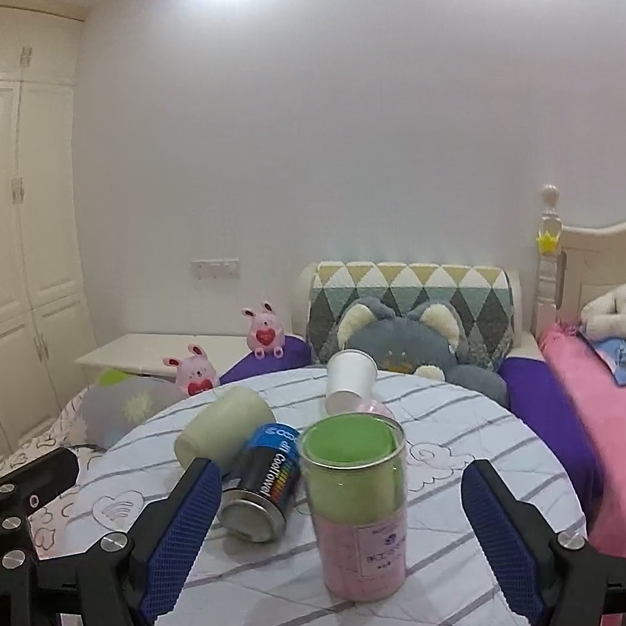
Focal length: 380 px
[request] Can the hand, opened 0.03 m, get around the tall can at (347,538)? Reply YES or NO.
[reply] NO.
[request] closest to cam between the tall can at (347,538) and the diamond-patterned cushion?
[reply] I'd say the tall can.
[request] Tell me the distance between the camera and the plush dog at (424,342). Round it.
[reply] Roughly 1.04 m.
